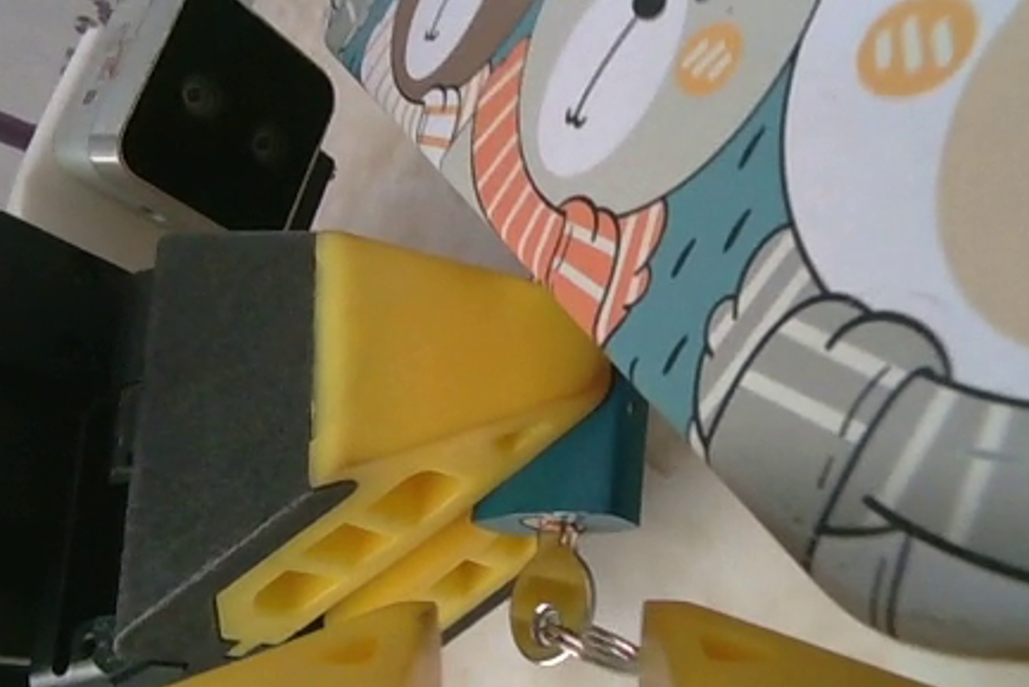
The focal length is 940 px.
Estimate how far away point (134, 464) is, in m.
0.122
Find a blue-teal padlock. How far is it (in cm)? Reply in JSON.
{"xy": [585, 476], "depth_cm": 11.8}
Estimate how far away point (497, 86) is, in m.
0.112
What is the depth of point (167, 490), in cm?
11.8
